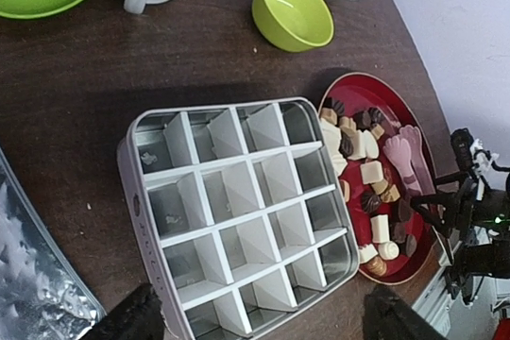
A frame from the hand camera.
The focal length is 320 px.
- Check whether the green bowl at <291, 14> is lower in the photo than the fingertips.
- No.
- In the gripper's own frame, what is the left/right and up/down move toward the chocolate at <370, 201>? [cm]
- The in-plane displacement from the gripper axis to the chocolate at <370, 201> amounts to 13.7 centimetres to the right and 14.5 centimetres down.
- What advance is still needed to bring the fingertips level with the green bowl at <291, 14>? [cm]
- Looks like 38.3 centimetres.
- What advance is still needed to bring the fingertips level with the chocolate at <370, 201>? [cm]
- Looks like 25.4 centimetres.
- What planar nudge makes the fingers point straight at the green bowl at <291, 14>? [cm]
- 3.7 centimetres to the right and 7.1 centimetres up, then it's aligned.
